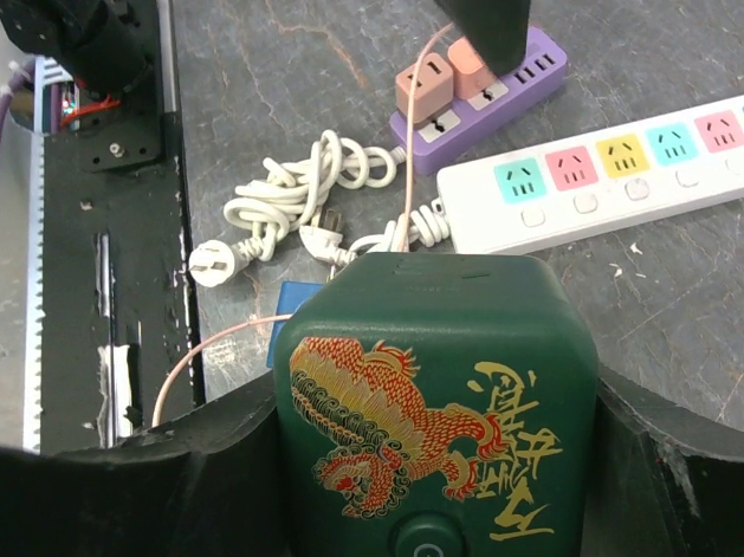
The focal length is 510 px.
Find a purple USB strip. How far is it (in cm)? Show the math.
Pixel: (534, 79)
Endpoints: (417, 173), (557, 45)
Span in pixels = √((557 − 417)² + (173 − 45)²) = 190 px
Physical span ≈ 16.1 cm
Distance from the camera = focal length × physical span ÷ span in pixels = 510 × 16.1 ÷ 190 = 43.2 cm
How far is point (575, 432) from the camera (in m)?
0.09
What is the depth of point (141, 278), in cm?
41.0
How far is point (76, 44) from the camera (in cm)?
38.3
